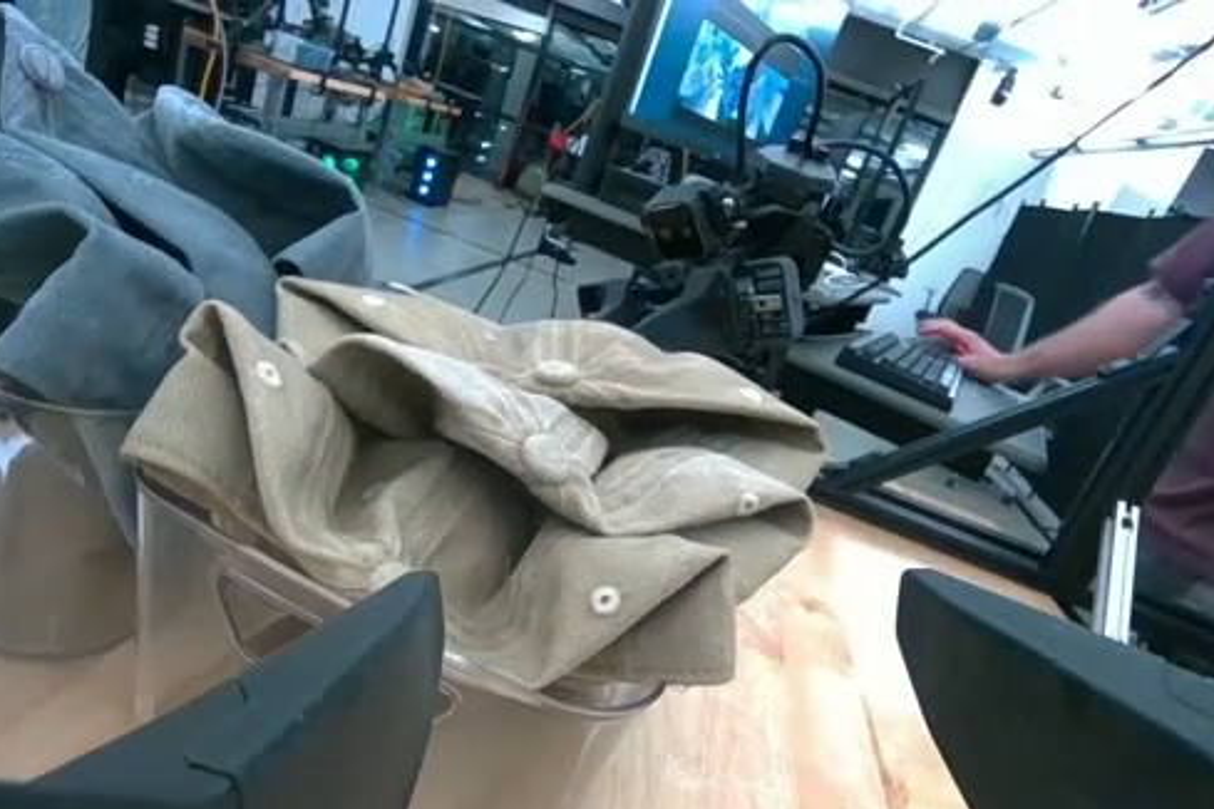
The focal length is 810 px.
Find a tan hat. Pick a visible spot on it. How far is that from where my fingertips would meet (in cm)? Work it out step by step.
Where the fingertips would meet: pixel (661, 595), depth ≈ 11.0 cm
Tan hat: pixel (544, 460), depth ≈ 23.7 cm
Forward = object depth - fingertip depth = 23.7 - 11.0 = 12.7 cm
Right of the fingertips ≈ -2.3 cm
Down from the fingertips ≈ -1.8 cm
Total distance = √(forward² + right² + down²) = √(12.7² + (-2.3)² + (-1.8)²) = 13.0 cm
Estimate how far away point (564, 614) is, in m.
0.213
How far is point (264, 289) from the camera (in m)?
0.291
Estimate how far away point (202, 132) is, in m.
0.323
